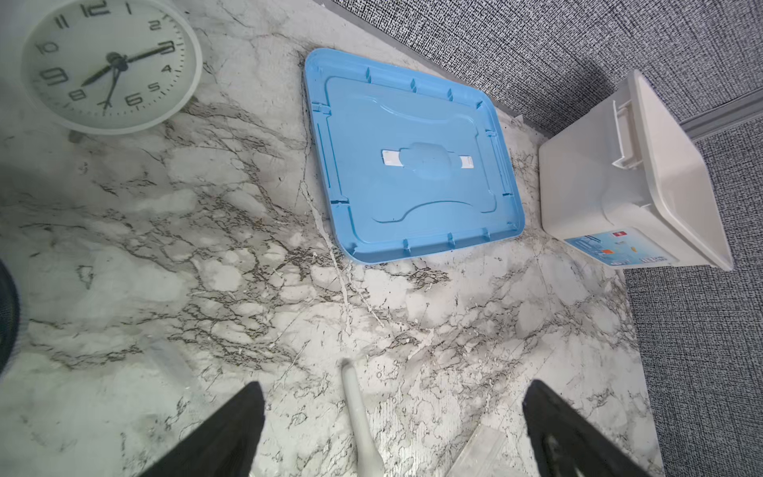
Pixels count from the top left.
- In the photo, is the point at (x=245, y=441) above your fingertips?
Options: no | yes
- no
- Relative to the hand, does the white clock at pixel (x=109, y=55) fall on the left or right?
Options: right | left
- left
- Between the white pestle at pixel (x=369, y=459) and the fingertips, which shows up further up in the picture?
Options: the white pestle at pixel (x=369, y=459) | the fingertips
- the fingertips
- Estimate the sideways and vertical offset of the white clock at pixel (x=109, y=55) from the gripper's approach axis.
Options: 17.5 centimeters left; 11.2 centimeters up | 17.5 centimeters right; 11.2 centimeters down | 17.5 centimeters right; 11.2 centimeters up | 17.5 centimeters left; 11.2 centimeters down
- 17.5 centimeters left; 11.2 centimeters up
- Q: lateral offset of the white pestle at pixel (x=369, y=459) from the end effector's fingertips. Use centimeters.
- 1.9 centimeters left
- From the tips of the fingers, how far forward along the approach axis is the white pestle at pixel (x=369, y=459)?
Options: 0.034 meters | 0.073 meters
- 0.073 meters
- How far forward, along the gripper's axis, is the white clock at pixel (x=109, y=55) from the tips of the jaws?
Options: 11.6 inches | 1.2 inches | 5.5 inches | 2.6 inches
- 5.5 inches
